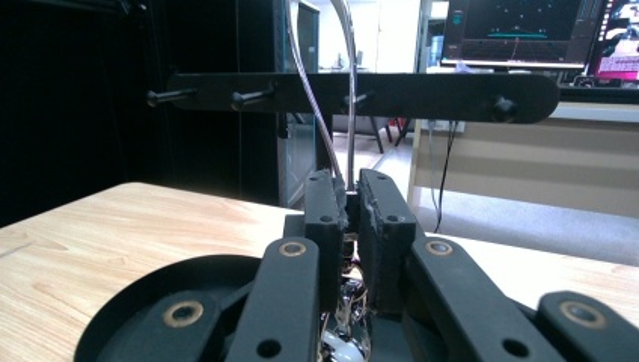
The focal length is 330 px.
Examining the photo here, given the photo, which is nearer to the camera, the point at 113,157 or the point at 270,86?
the point at 270,86

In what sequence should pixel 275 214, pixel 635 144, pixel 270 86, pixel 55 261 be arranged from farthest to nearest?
pixel 635 144 > pixel 275 214 > pixel 55 261 > pixel 270 86

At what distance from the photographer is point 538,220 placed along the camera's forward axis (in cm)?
186.8

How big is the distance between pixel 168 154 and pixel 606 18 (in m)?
1.906

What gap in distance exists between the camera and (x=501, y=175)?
4.251ft

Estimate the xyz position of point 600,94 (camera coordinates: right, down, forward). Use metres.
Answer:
(0.718, -0.220, 0.829)

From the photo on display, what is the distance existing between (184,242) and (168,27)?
1172mm

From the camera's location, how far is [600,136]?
1.122 metres

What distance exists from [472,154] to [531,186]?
24.6 centimetres

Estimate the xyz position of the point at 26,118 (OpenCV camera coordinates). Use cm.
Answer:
(-85.7, -18.2, 95.3)

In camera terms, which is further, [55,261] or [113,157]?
[113,157]

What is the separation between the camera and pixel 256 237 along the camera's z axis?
40.1 centimetres

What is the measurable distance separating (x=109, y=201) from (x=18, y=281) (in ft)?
0.641

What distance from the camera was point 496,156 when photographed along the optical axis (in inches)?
50.50

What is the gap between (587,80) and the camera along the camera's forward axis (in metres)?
1.403

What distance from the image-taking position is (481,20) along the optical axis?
145.6cm

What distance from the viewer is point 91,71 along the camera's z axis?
1112mm
